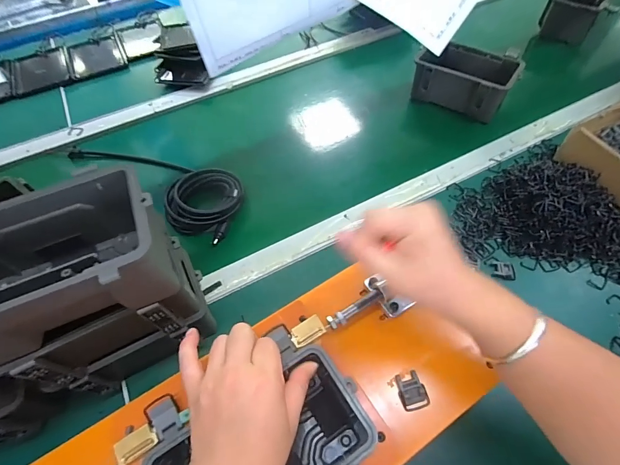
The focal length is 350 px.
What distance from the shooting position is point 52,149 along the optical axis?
66.7cm

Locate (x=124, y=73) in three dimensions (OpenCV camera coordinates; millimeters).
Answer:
(-425, -364, 795)

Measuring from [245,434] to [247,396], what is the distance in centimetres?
2.3

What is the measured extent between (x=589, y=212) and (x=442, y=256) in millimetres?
360

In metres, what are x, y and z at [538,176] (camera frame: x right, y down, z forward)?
(0.325, -0.079, 0.493)

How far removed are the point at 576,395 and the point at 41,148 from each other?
0.87 meters

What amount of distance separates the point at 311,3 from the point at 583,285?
18.88 inches

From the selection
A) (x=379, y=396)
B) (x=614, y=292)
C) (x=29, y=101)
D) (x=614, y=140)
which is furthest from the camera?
(x=29, y=101)

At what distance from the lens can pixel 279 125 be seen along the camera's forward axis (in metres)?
0.85

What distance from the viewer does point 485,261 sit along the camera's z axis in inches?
19.13

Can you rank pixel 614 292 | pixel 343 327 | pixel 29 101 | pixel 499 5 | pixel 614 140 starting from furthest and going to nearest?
1. pixel 499 5
2. pixel 29 101
3. pixel 614 140
4. pixel 614 292
5. pixel 343 327

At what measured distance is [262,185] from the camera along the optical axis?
35.14 inches

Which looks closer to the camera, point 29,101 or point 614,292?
point 614,292

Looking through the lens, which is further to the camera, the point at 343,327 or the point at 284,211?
the point at 284,211

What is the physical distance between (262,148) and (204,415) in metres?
0.70

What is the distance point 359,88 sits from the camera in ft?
2.65

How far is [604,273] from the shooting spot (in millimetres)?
471

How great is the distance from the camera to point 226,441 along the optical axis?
236 millimetres

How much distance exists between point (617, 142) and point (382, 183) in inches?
17.31

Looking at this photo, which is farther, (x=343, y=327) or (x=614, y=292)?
(x=614, y=292)

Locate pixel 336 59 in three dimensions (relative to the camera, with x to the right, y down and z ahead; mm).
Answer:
(60, -391, 787)

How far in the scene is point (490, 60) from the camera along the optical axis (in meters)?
0.64

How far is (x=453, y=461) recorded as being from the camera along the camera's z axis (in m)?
0.38
